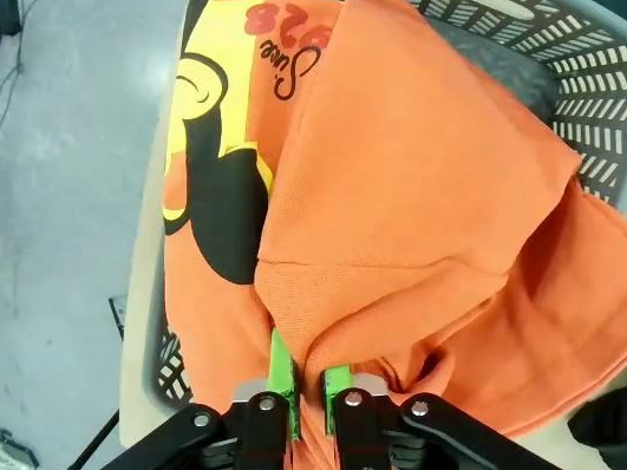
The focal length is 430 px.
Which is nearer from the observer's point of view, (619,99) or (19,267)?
(619,99)

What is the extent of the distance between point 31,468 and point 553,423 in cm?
285.0

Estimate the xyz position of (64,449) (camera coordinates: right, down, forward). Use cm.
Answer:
(-133.7, 117.3, 182.6)

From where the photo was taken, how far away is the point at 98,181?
4.368ft

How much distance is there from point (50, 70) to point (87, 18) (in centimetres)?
24.2

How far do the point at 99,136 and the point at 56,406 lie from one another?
138.0 centimetres

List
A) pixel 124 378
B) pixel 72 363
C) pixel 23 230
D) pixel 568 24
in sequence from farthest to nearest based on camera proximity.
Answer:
pixel 72 363, pixel 23 230, pixel 124 378, pixel 568 24

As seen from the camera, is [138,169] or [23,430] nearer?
[138,169]

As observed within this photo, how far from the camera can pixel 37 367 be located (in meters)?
1.667

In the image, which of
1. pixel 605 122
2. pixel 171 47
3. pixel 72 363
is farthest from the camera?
pixel 72 363

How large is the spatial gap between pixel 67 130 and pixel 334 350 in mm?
1512

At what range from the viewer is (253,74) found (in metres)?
0.151

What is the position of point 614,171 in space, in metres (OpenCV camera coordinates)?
(0.156, -0.031, 0.181)

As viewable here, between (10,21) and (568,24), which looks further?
(10,21)

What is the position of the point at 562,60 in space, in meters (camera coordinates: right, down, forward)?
(0.168, -0.115, 0.236)

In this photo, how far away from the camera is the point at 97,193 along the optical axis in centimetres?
134.5

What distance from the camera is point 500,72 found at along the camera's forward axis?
0.271 meters

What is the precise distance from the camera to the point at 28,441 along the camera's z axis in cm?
188.5

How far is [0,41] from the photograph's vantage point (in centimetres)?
123.9

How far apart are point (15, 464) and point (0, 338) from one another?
109.9 cm

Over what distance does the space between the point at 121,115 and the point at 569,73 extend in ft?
4.328

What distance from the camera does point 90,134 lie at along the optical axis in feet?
4.225

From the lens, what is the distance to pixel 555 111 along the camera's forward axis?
10.58 inches
